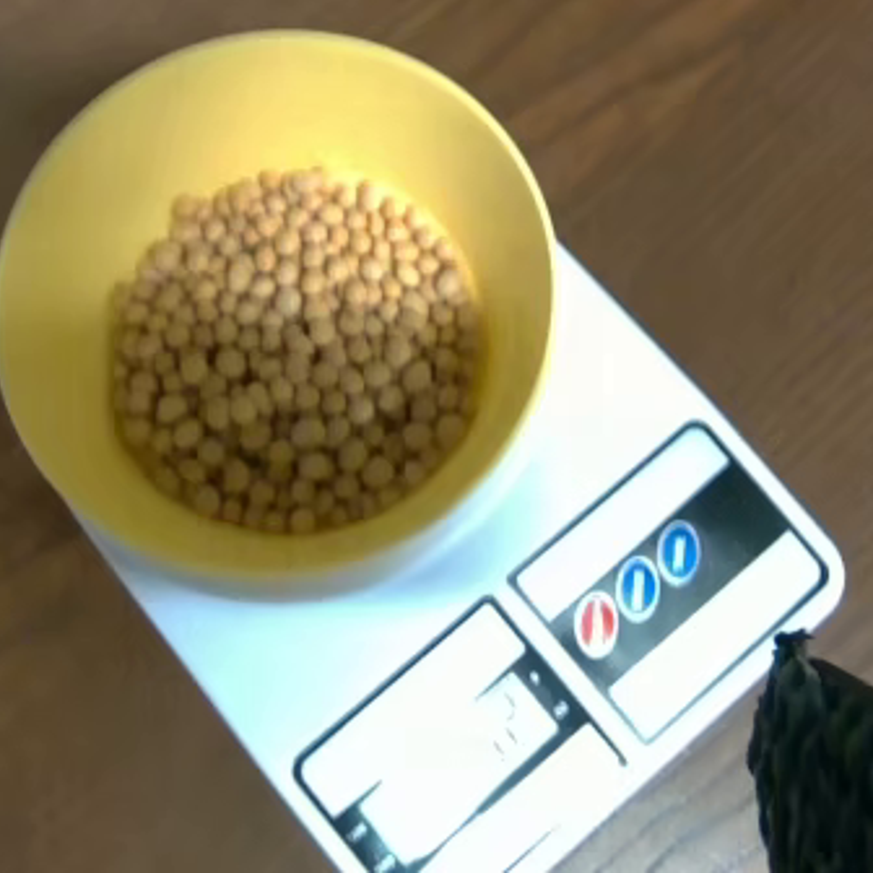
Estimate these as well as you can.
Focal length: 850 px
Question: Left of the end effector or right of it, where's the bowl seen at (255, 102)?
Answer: left

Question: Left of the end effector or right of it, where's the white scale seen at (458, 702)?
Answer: right

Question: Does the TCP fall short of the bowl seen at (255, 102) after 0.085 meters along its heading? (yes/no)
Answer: yes

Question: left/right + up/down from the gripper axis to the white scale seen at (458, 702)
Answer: right by 0.9 inches, down by 3.6 inches

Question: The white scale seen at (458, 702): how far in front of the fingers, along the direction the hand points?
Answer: about 3.5 inches

